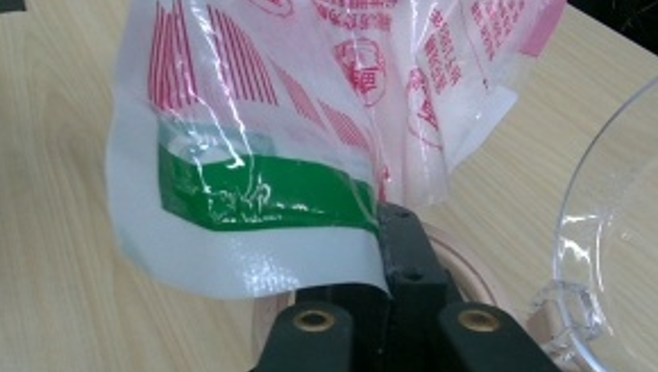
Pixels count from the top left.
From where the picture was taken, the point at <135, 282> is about 0.243 m away.
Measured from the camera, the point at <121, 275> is 0.245 m away.
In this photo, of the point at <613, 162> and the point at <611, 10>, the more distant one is the point at <611, 10>.
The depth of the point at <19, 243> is 0.250 m.
